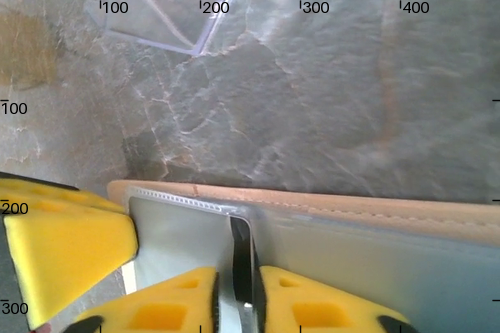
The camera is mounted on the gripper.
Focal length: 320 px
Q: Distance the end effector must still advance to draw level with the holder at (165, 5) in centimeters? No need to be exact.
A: 4
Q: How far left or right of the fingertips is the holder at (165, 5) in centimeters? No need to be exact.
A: left by 2
